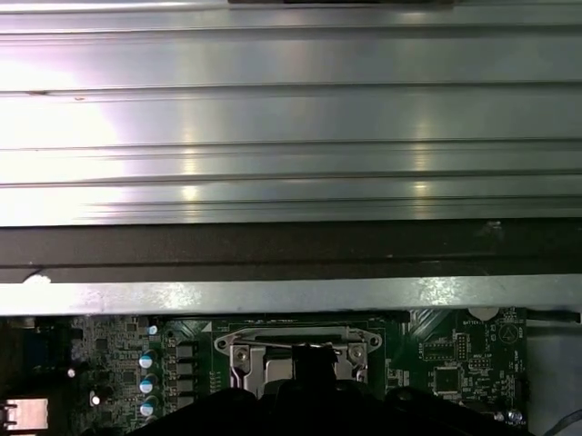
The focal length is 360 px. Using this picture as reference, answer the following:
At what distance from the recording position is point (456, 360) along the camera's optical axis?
0.223 meters

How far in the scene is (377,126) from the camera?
24.5 centimetres

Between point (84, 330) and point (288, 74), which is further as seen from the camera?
point (288, 74)

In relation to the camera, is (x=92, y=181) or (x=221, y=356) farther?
(x=92, y=181)

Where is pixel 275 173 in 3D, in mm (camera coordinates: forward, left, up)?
(249, 10, 34)

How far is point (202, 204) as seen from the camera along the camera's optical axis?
251 millimetres

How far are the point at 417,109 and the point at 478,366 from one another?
6.76 inches

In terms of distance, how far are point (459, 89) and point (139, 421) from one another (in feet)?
0.985

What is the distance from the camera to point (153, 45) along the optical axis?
24.5cm

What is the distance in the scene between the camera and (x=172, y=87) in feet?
0.806

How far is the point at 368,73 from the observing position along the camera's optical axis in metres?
0.246

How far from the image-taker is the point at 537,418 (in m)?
0.237

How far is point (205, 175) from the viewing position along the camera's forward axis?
249mm

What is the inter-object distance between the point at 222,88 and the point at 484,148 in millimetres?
182

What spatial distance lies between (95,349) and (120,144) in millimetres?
135

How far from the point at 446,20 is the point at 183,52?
18.3cm

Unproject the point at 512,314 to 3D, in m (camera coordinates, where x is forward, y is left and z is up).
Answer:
(0.223, -0.139, -0.058)

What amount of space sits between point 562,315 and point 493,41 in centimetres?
19.2

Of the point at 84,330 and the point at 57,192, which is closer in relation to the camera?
the point at 84,330

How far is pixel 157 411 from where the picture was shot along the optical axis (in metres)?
0.220

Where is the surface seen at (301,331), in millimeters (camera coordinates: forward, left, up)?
(220, -6, -66)
